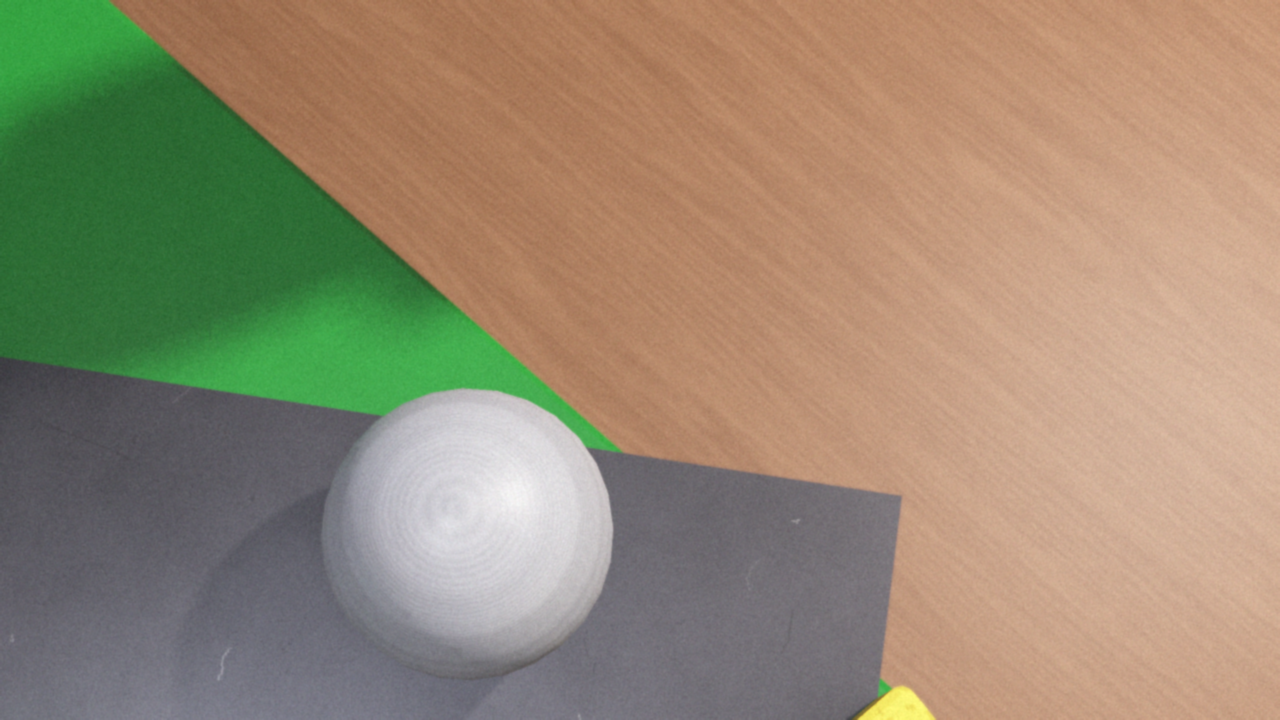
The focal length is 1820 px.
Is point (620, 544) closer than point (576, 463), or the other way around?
point (576, 463)

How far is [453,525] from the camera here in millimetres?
386

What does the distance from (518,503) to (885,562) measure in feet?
0.35

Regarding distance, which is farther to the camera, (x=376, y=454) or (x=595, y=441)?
(x=595, y=441)

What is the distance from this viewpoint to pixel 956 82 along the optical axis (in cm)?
118.6

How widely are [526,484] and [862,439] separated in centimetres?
75.2

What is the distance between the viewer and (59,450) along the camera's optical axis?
1.502 ft

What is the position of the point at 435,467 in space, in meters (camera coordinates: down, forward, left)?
(0.023, 0.391, 0.044)

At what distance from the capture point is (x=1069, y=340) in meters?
1.14

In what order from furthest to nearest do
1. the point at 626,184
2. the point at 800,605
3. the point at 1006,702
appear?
the point at 626,184 > the point at 1006,702 > the point at 800,605

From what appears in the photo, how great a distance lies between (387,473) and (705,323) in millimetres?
758

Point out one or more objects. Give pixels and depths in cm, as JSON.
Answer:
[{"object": "ball", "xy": [467, 534], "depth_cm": 38.6}]

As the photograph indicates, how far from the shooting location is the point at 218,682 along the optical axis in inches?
17.47

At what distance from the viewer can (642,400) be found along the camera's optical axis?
3.714 ft

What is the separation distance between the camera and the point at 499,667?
404 mm

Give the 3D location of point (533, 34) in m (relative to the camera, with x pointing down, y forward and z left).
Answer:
(-0.213, 1.193, 0.070)

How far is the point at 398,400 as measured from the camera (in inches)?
18.20
